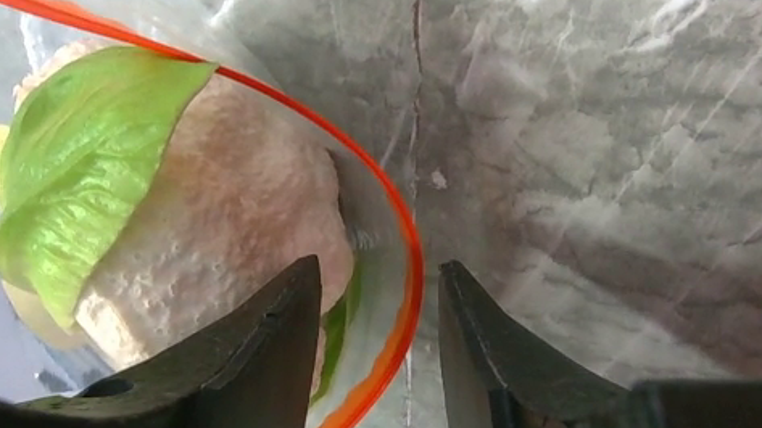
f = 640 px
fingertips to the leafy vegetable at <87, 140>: 6.8 centimetres.
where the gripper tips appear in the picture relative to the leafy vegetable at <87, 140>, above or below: Below.
